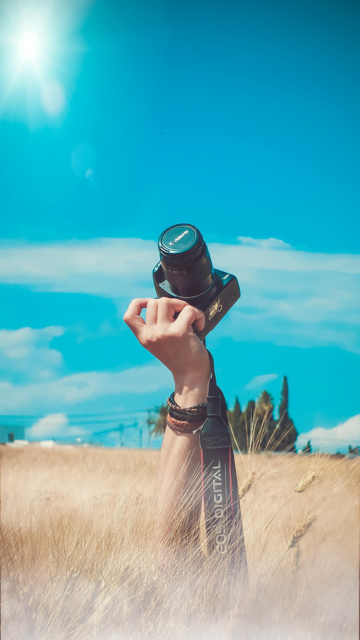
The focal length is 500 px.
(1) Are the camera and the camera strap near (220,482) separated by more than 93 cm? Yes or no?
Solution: No.
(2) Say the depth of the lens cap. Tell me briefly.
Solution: Somewhere near 69.5 cm.
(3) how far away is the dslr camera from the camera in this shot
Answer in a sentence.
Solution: It's 70.8 cm away.
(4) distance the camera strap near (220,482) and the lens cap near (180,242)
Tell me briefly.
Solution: approx 32.6 cm
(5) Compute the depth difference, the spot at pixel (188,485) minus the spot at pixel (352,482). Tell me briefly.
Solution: Something like -11.9 cm.
